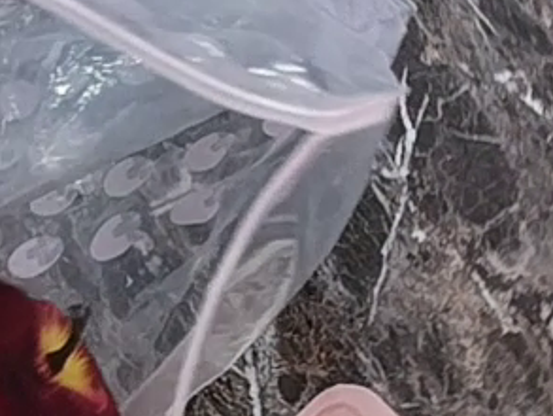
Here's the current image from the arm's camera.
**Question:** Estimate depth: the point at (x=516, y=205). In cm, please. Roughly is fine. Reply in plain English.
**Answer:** The point at (x=516, y=205) lies at roughly 40 centimetres from the camera.

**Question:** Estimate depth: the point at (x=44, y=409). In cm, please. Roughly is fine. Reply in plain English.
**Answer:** The point at (x=44, y=409) lies at roughly 12 centimetres from the camera.

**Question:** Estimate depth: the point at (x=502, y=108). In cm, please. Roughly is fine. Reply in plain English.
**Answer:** The point at (x=502, y=108) lies at roughly 42 centimetres from the camera.

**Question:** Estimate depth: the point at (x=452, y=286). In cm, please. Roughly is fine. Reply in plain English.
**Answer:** The point at (x=452, y=286) lies at roughly 37 centimetres from the camera.

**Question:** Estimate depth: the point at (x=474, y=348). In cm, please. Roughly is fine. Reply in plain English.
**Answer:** The point at (x=474, y=348) lies at roughly 36 centimetres from the camera.

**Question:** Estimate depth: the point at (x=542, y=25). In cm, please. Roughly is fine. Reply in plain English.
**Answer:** The point at (x=542, y=25) lies at roughly 46 centimetres from the camera.

